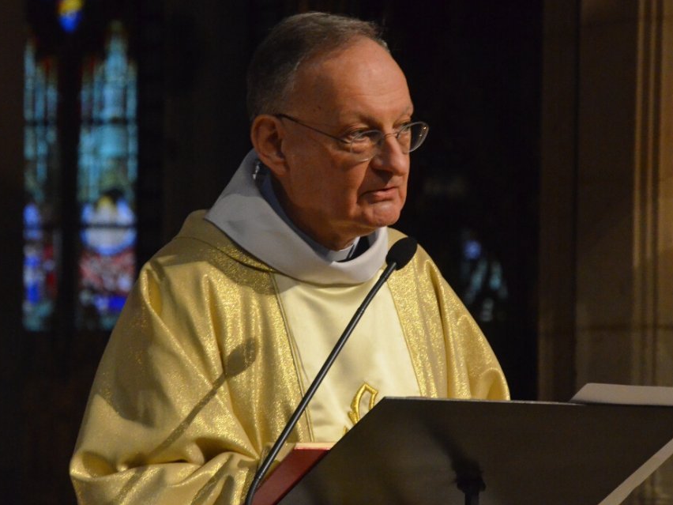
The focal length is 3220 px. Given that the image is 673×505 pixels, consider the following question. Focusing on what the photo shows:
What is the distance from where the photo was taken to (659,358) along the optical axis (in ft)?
35.5

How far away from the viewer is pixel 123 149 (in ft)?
72.0

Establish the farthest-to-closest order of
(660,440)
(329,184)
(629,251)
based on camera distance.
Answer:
1. (629,251)
2. (329,184)
3. (660,440)

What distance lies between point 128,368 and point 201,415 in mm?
205

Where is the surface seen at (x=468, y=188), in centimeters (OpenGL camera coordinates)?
(72, 35, -1761)

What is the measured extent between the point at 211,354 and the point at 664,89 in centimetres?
526

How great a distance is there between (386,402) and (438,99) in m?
13.2

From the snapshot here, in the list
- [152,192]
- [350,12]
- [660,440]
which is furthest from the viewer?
[152,192]

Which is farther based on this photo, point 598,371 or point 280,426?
point 598,371

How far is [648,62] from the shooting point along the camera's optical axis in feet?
36.3

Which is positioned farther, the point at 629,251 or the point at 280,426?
the point at 629,251

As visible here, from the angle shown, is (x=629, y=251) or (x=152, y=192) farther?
(x=152, y=192)

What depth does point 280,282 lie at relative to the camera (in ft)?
21.0

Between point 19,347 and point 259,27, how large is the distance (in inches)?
140

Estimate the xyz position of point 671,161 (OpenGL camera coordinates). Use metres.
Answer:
(1.14, 0.31, -10.95)

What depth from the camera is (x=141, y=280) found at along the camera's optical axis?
606cm

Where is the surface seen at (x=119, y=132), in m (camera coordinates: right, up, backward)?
(-1.48, 0.82, -21.96)

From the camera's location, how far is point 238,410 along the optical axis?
19.7ft

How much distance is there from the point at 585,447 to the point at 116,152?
17.1 metres

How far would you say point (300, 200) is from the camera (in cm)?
615

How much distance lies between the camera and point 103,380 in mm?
5842

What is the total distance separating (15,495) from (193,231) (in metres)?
12.2

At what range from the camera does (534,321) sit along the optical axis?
1637 centimetres
